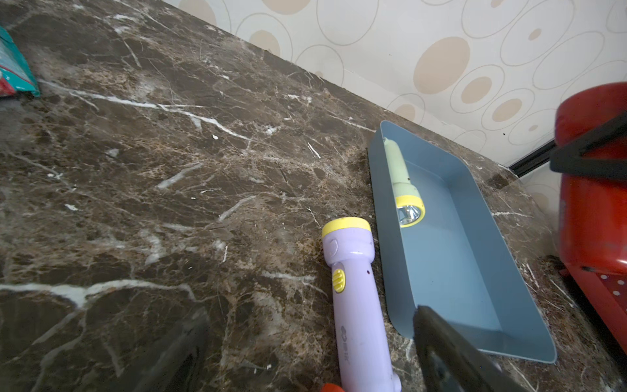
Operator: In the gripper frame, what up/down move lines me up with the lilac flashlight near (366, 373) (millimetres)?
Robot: The TCP, moving up or down in the end effector's frame to center on the lilac flashlight near (366, 373), needs to go 73 millimeters down.
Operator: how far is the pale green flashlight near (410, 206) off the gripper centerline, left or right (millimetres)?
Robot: 110 millimeters to the right to line up with the pale green flashlight near (410, 206).
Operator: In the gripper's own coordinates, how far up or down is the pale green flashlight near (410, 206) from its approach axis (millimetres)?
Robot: The up/down move of the end effector in its own frame that lines it up with the pale green flashlight near (410, 206) is 32 millimeters down.
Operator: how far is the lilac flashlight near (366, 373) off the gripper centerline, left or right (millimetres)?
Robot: 36 millimeters to the right to line up with the lilac flashlight near (366, 373).
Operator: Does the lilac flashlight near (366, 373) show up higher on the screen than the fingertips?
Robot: No.
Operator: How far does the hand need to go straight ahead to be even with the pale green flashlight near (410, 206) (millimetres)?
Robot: About 150 millimeters, forward only.
